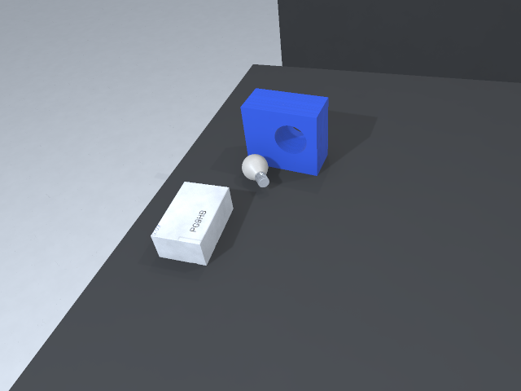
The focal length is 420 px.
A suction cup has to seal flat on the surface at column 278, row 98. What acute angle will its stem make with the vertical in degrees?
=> 0
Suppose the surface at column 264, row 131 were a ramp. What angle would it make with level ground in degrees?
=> 90
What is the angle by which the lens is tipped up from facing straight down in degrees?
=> 47
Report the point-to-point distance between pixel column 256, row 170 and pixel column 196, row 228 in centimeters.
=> 13.8
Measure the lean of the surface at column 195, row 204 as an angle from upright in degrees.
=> 90
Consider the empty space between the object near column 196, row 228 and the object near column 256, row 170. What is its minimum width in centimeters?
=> 4.6
